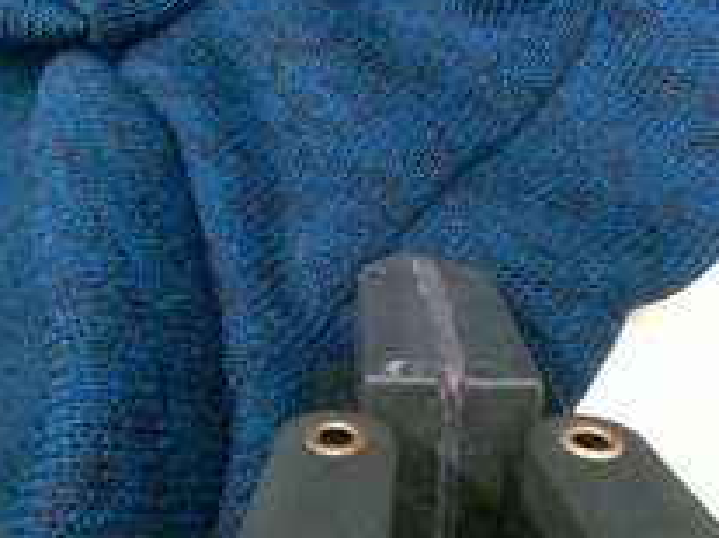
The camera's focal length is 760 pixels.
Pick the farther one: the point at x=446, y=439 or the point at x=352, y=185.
the point at x=352, y=185

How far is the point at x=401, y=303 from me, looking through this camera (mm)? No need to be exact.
about 94mm

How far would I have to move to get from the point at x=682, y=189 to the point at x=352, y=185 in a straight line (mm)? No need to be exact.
about 52mm

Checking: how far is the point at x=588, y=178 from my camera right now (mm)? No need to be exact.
about 121mm

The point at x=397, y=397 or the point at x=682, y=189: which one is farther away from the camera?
the point at x=682, y=189

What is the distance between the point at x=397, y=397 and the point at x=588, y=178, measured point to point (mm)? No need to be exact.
about 60mm

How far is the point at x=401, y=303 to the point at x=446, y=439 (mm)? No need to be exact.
about 20mm

